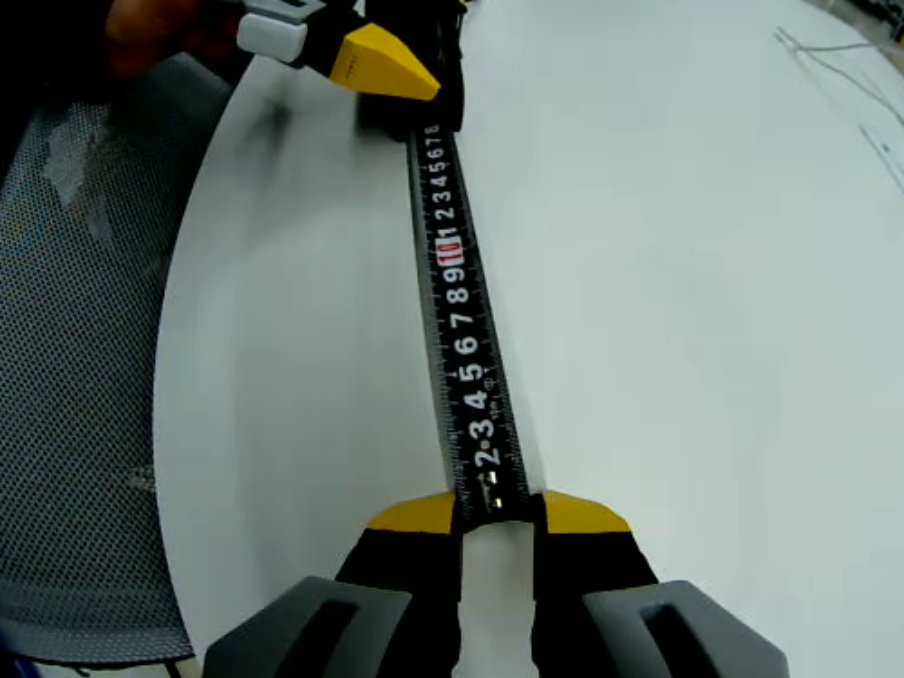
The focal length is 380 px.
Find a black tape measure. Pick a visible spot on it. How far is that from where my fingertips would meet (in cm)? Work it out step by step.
Where the fingertips would meet: pixel (511, 478), depth ≈ 12.5 cm
Black tape measure: pixel (469, 384), depth ≈ 11.9 cm
Ahead = object depth - fingertip depth = 11.9 - 12.5 = -0.6 cm
Right of the fingertips ≈ -1.4 cm
Down from the fingertips ≈ -3.6 cm
Straight-line distance = sqrt(ahead^2 + right^2 + down^2) = sqrt((-0.6)^2 + (-1.4)^2 + (-3.6)^2) = 3.9 cm
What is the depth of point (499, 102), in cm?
19.4
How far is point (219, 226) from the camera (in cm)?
17.5
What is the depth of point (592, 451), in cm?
12.7
